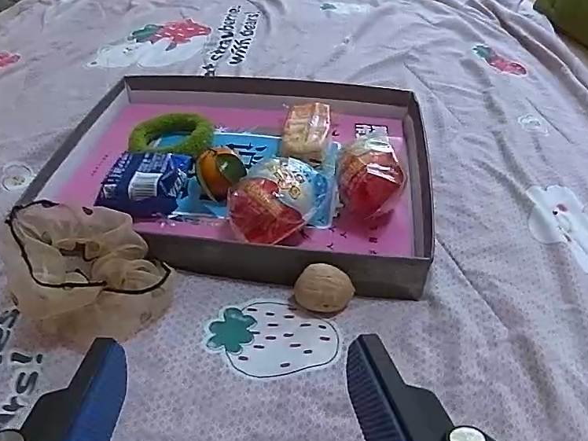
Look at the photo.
**Look at the beige scrunchie: is the walnut to its left or its right in the photo?
A: right
B: left**
A

**Would a 2cm gap between the fingers be too small for the walnut?
A: No
B: Yes**
B

